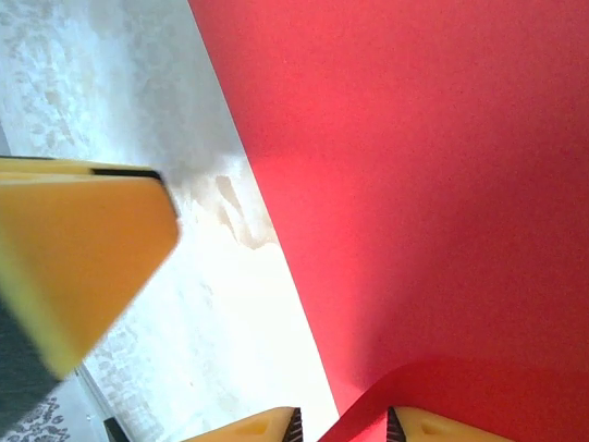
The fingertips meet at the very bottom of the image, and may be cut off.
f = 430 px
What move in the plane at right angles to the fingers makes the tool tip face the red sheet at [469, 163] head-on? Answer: 0.7 in right, then 2.3 in up
